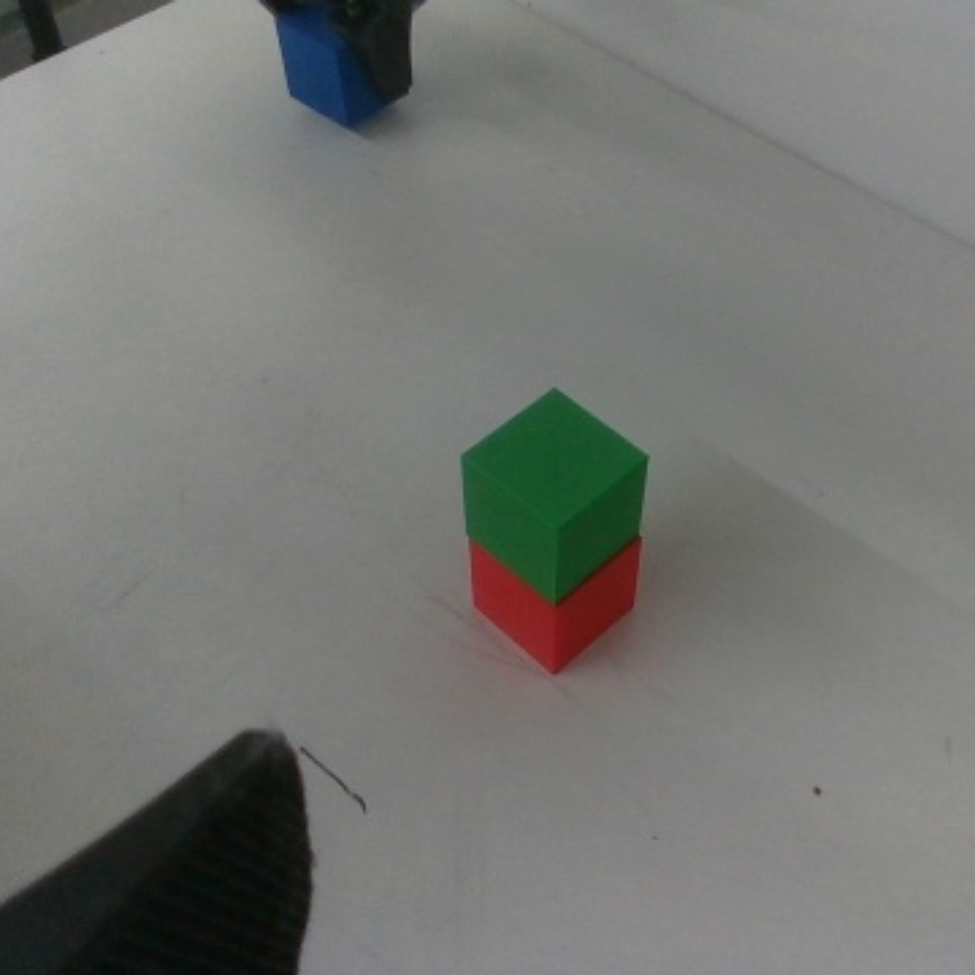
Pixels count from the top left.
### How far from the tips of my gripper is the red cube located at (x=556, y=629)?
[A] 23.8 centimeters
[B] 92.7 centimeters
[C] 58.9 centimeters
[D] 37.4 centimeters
[D]

